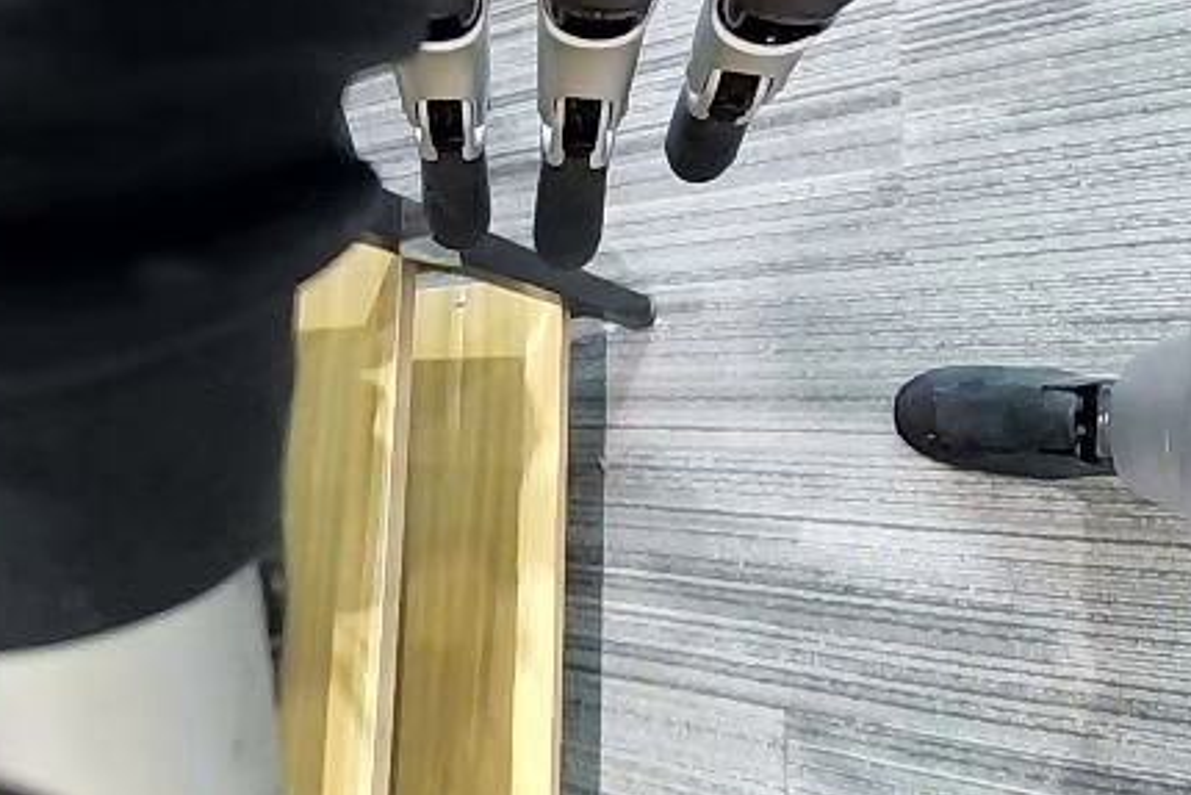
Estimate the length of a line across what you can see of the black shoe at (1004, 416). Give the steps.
Physical size ≈ 6.3 cm
Endpoints: (1004, 367), (1004, 472)
Size in pixels = 472 - 367 = 105 px
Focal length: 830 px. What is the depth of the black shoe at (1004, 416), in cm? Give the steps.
Depth = focal length * physical size / size in pixels = 830 * 6.3 / 105 = 49.8 cm
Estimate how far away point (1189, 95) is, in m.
0.49
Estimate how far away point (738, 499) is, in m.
0.60
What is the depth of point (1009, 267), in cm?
52.7
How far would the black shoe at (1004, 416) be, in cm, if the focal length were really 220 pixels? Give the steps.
Depth = focal length * physical size / size in pixels = 220 * 6.3 / 105 = 13.2 cm
